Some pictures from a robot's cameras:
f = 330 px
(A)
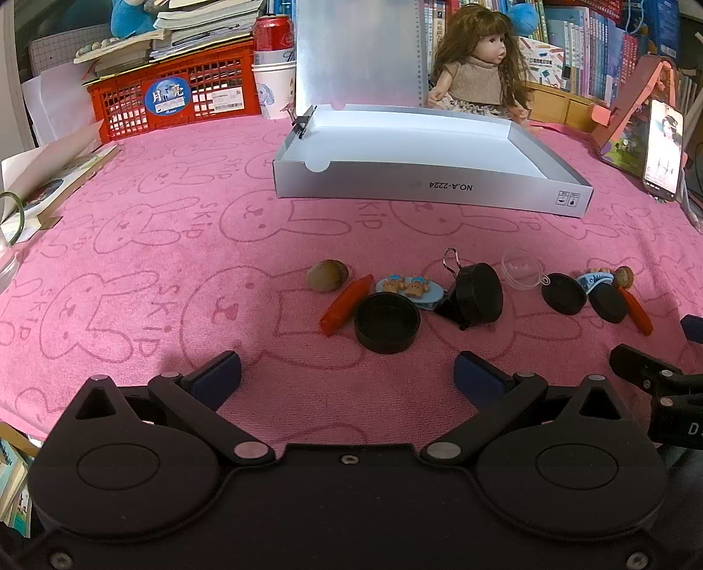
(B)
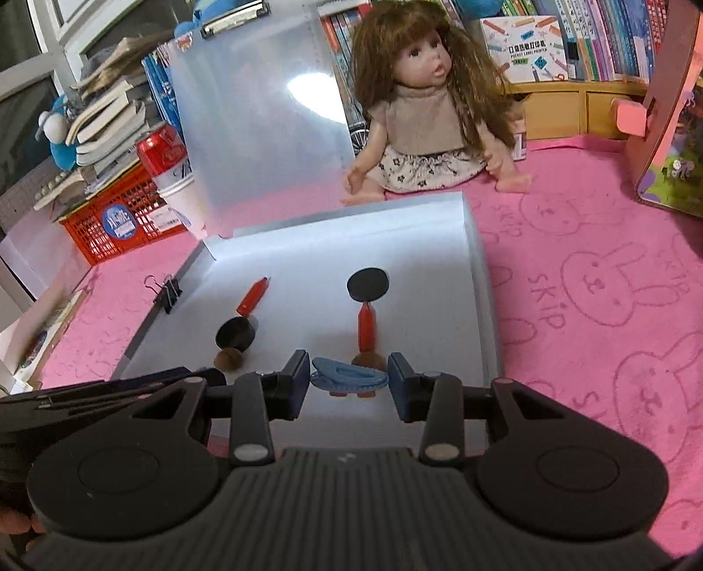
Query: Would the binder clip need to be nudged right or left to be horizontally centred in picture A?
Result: left
